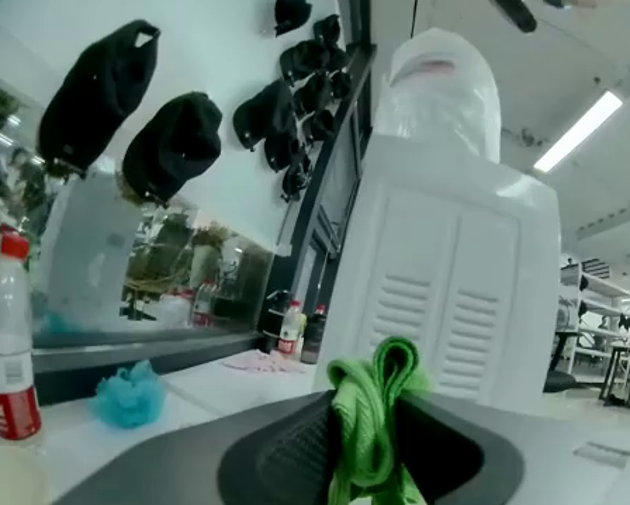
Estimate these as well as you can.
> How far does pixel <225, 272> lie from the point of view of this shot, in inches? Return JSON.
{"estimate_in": 30.2}
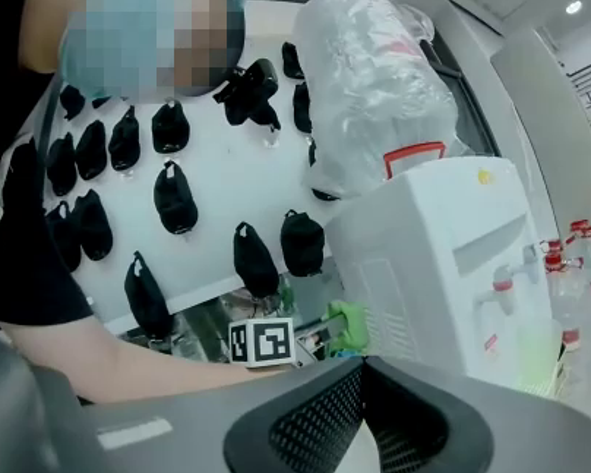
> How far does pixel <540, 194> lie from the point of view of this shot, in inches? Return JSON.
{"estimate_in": 34.2}
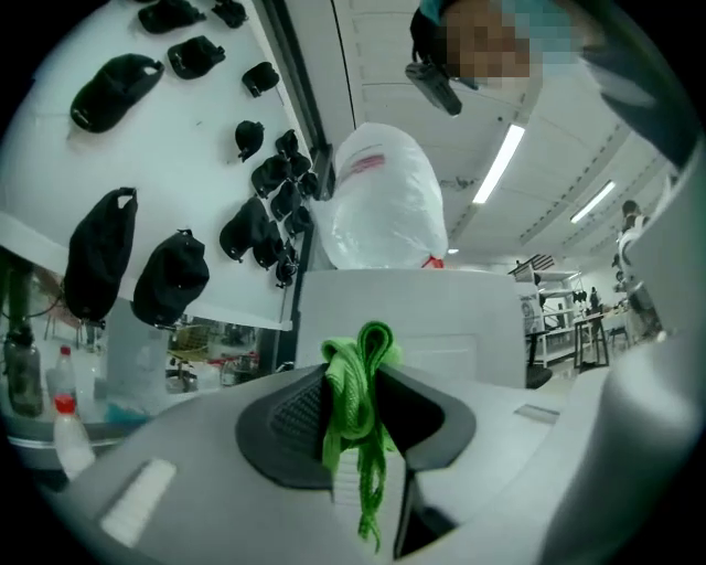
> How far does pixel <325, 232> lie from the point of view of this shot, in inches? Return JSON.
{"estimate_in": 9.8}
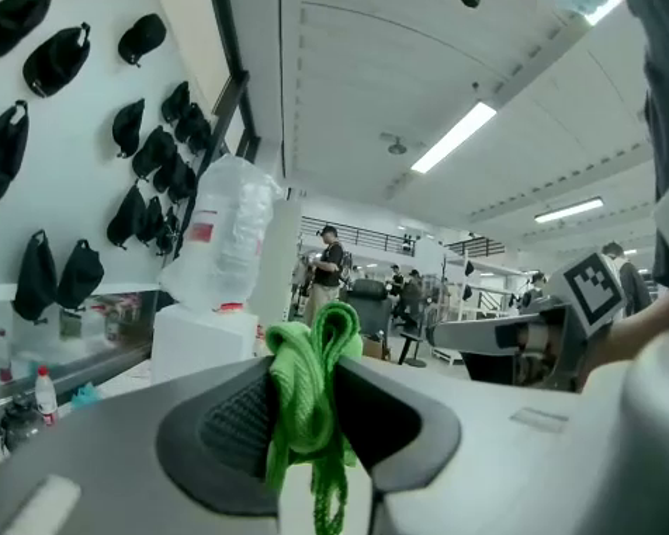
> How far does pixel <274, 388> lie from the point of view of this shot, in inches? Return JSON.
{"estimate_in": 3.8}
